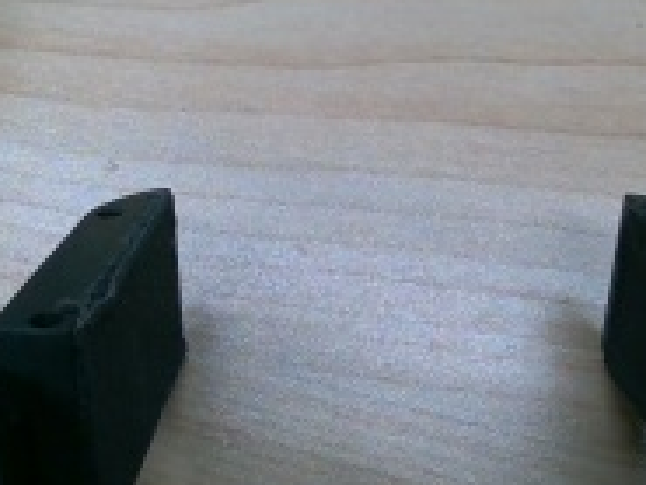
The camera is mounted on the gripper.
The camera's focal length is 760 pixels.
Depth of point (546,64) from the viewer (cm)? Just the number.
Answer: 13.0
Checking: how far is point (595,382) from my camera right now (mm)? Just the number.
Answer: 104
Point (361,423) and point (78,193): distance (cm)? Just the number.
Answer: 5.6
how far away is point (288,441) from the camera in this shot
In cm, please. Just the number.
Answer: 10.1
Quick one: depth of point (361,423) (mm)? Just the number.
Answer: 102
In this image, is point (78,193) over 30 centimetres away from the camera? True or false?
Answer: False.
